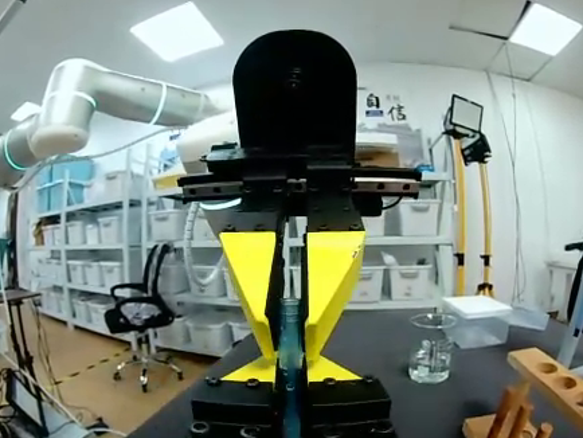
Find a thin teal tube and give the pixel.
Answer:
[288, 325]

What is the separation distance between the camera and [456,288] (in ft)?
5.178

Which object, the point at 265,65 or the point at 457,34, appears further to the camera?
the point at 457,34

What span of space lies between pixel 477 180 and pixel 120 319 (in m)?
2.907

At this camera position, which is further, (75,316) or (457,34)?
(75,316)

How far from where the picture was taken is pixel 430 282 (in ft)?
6.596

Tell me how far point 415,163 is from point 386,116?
49.5 cm

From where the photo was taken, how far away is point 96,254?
2.653m

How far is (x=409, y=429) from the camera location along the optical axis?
20.3cm

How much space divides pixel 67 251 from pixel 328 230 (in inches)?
145.76

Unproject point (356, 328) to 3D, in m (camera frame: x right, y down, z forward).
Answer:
(0.139, 0.229, 0.558)

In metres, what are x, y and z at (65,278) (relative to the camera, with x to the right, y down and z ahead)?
(-2.557, 0.589, 2.392)

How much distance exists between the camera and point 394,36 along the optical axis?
1.958 metres

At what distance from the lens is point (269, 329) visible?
0.237 feet

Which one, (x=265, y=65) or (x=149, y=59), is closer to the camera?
(x=265, y=65)

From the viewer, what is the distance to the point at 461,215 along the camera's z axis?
5.011ft

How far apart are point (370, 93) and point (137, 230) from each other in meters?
2.461

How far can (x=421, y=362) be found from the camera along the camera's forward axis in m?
0.298
